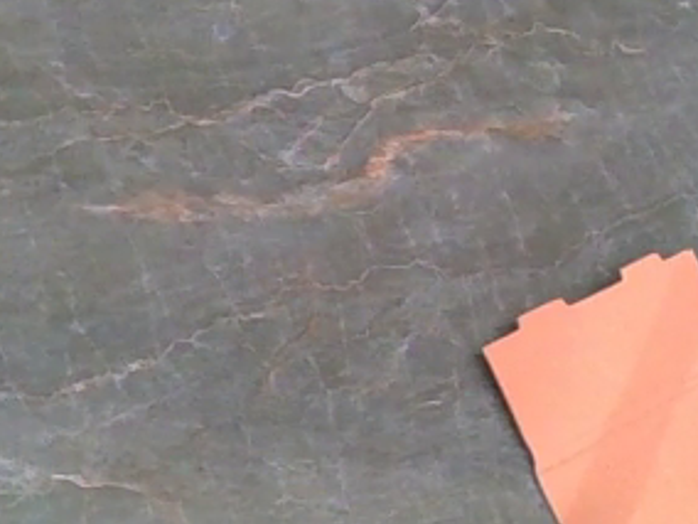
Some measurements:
**Question:** State how much farther from the camera the point at (637,180) is than the point at (38,35). In centimeters, please. Round it. Answer in a sentence.
**Answer:** The offset in depth of the point at (637,180) relative to the point at (38,35) is 6 centimetres.

**Question:** how far away is the point at (645,367) from the point at (70,99)
In centimeters, please. Round it. Answer in a sentence.
**Answer:** The distance of the point at (70,99) from the point at (645,367) is about 21 centimetres.

**Question:** Is the point at (124,190) more distant from the camera than 40 centimetres? Reply YES or NO.
**Answer:** NO.

**Question:** If I'm looking through this camera, how far away is the point at (478,367), in centimeters? Round it. Answer in a sentence.
**Answer:** The point at (478,367) has a depth from the camera of 31 centimetres.

**Question:** What's the distance from my viewpoint to the point at (645,367), in centimeters? Round it. Answer in a sentence.
**Answer:** The point at (645,367) has a depth from the camera of 33 centimetres.

**Question:** Distance of the point at (70,99) from the lens, in centimeters? Round it. Answer in a sentence.
**Answer:** Measured from the camera, the point at (70,99) is 29 centimetres away.

